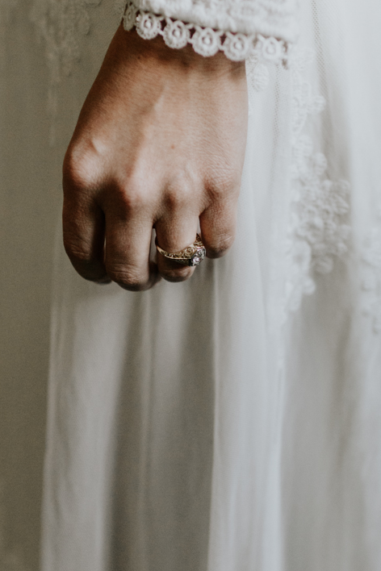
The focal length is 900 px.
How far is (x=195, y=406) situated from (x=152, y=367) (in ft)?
0.13

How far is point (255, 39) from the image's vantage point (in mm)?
456

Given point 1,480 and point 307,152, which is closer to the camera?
point 307,152

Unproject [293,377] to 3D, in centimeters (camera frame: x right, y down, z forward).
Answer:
(8, 7, 65)

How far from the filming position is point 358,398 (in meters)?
0.65

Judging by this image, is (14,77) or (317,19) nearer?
(317,19)

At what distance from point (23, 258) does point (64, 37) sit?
0.67 ft

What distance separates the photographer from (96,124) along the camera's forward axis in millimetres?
470

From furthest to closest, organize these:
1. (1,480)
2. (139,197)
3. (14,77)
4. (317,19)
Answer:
(1,480), (14,77), (317,19), (139,197)

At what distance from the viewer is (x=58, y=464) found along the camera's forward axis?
0.62m

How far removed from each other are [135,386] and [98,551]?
0.13m

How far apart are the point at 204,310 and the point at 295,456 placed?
165 millimetres

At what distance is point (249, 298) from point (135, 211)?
0.41ft

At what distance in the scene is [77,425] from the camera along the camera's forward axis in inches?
24.1

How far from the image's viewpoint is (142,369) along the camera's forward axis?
1.98ft

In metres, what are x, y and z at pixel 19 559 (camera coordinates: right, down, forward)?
(-0.15, 0.24, 0.80)

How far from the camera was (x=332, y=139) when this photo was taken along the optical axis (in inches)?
23.6

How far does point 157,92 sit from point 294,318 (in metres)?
0.23

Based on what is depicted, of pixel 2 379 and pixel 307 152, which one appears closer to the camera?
pixel 307 152

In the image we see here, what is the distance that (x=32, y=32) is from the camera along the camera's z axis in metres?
0.65

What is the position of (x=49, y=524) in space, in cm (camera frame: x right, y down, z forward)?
(-10, 17, 64)

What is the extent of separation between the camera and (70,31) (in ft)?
1.92

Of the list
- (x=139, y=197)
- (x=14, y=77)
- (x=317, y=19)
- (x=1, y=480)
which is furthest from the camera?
(x=1, y=480)
